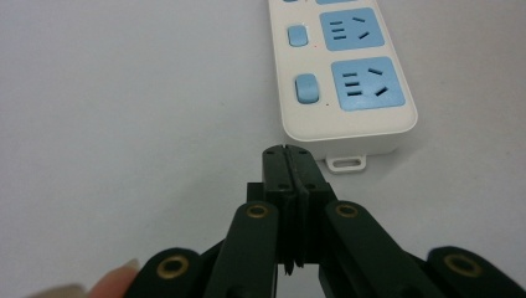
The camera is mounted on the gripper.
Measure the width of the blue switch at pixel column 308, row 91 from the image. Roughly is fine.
~12 mm.

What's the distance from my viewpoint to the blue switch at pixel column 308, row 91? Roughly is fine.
~148 mm.

